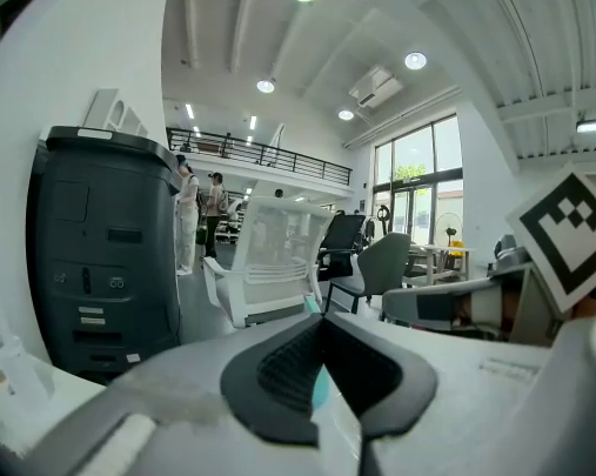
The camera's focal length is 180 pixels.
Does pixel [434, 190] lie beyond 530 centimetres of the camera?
No.
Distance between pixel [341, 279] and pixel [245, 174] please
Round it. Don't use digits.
Four hundred sixty-one centimetres.
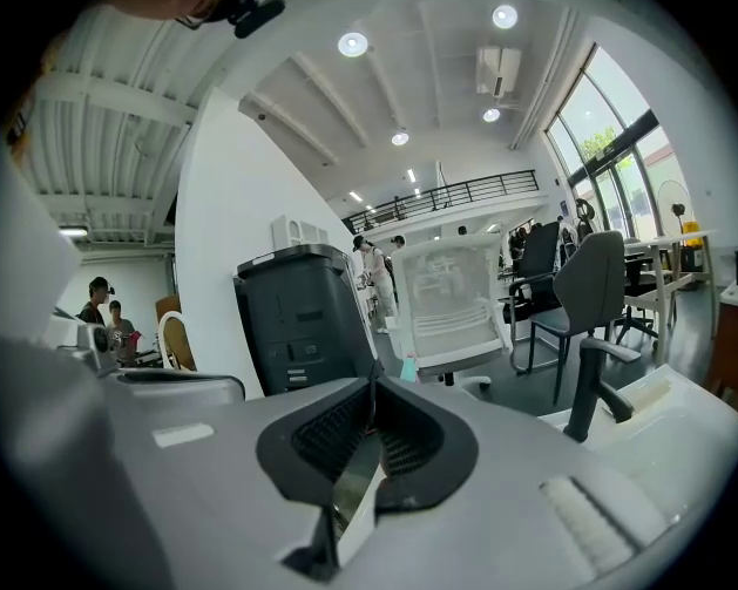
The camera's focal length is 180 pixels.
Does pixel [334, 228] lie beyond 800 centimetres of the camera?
No.
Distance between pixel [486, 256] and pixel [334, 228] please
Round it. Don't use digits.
Three hundred forty-two centimetres.
